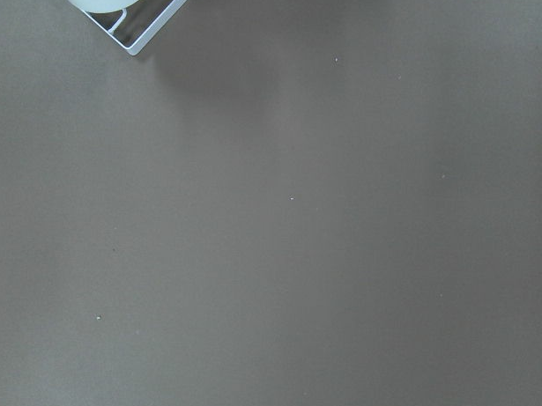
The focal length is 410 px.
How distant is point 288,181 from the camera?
1.212 feet

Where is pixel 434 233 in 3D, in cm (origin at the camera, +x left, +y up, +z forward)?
(-14.6, -2.7, 36.4)

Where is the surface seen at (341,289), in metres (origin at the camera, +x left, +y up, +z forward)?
(-0.063, -0.077, 0.364)

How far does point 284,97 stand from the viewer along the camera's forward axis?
0.373 metres

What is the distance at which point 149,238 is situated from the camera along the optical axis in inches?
14.61

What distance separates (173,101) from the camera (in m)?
0.376

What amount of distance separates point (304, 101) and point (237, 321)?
0.677ft

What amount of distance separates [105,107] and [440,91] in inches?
12.02

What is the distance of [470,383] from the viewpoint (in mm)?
357

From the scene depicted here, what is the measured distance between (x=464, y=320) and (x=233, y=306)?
20.4 centimetres

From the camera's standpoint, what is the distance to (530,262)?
36.0cm

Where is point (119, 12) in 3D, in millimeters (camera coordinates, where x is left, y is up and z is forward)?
(138, 174, 374)

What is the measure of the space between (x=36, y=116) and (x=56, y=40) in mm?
74

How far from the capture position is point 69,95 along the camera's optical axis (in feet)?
1.244

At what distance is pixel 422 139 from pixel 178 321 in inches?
10.75

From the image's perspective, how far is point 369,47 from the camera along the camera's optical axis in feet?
1.224

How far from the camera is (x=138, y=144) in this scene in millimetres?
375

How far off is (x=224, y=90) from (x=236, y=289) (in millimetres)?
181
